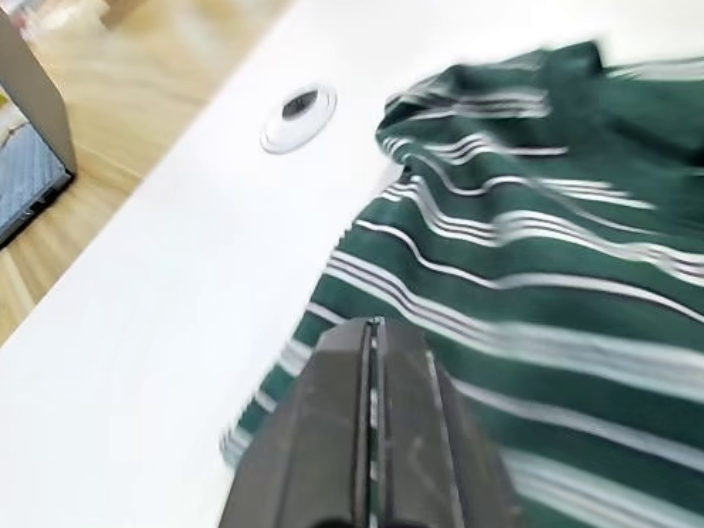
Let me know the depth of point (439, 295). around 14.1 cm
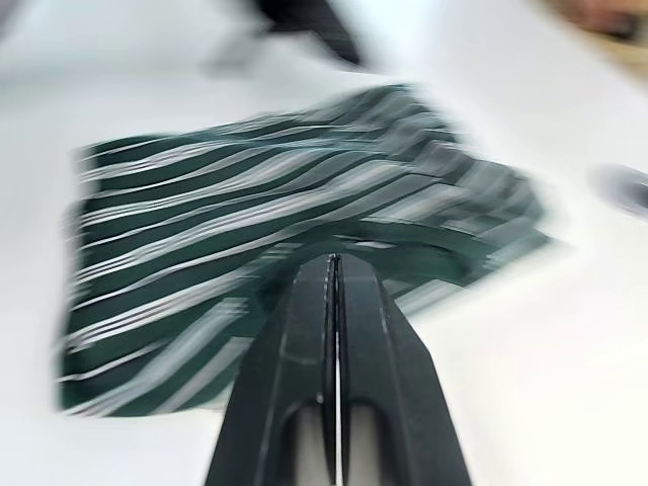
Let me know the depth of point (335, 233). around 20.0 cm
